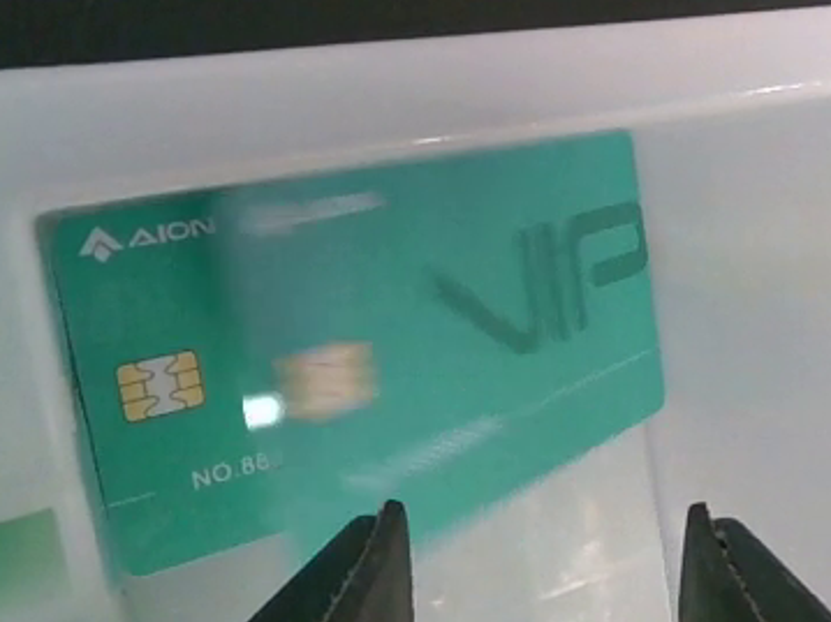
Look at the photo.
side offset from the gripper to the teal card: 0.04 metres to the left
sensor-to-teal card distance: 0.14 metres
